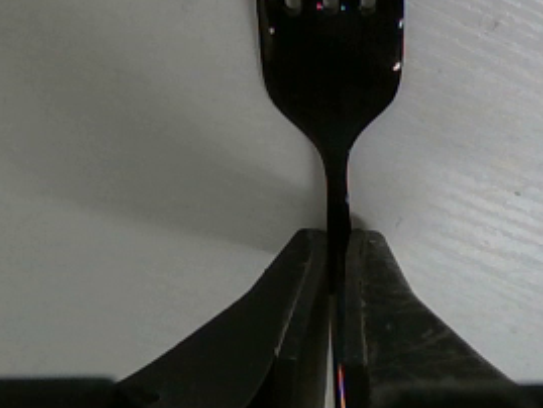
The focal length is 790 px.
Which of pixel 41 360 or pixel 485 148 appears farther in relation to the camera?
pixel 41 360

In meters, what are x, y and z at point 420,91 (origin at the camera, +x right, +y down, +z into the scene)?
(0.026, -0.020, 0.135)

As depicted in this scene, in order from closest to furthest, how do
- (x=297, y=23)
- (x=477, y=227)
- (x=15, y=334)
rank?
(x=297, y=23) → (x=477, y=227) → (x=15, y=334)

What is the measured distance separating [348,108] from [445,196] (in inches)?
1.06

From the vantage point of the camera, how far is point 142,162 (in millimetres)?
146

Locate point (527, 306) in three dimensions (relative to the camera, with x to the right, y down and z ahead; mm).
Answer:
(52, 21, 156)

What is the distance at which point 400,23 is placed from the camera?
0.417ft

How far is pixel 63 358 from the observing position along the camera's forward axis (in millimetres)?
171

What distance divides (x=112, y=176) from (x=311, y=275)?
0.160 feet

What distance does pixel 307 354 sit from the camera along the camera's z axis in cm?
10.0

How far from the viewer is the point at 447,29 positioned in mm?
129

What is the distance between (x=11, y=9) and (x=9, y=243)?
0.152 feet

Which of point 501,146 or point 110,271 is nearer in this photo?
point 501,146

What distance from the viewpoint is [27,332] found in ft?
0.55

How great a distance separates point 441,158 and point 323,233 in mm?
26

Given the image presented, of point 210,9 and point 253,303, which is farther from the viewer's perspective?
point 210,9

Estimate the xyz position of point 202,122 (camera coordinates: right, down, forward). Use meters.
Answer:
(-0.012, -0.015, 0.141)

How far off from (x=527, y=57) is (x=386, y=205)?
0.123 ft

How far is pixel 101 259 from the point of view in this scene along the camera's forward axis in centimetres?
15.7

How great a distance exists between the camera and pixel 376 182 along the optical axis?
14.5cm

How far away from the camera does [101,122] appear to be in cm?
14.3

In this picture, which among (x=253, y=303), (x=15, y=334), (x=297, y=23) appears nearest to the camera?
(x=253, y=303)

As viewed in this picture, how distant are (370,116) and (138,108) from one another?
1.60 inches
